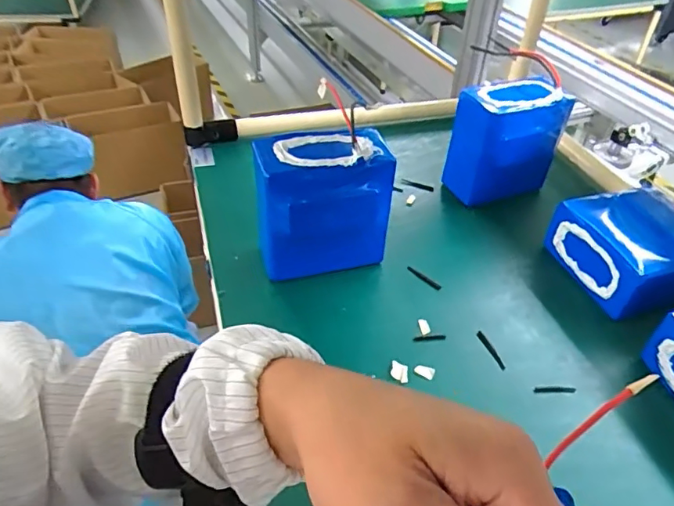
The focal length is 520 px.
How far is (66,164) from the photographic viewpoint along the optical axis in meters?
1.073

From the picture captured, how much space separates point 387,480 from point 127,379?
6.86 inches

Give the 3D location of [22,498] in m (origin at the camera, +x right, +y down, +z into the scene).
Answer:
(-0.156, 0.122, 0.266)

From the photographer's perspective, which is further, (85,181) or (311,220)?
(85,181)

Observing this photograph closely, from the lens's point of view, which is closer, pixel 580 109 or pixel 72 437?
pixel 72 437

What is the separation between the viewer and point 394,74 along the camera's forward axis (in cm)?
252.8

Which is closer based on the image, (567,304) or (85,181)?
(567,304)

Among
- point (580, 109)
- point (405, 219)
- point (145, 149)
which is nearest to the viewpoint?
point (405, 219)

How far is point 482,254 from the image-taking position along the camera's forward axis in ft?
2.233

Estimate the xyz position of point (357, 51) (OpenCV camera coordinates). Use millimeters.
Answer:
(107, -1046, 2717)

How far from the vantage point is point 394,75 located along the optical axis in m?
2.556

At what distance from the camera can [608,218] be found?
2.119 feet

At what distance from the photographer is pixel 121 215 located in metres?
1.085

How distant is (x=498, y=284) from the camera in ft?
2.078

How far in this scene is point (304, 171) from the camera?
54.0 cm

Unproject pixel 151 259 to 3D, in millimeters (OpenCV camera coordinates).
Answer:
(-376, 13, 1078)

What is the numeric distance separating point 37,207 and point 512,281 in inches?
33.68

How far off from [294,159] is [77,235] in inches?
25.65

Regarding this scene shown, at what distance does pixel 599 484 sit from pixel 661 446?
88mm

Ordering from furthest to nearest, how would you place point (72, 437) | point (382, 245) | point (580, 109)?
point (580, 109) → point (382, 245) → point (72, 437)

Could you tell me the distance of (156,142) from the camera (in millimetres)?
2010

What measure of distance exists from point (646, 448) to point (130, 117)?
201.7cm

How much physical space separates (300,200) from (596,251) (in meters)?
0.346
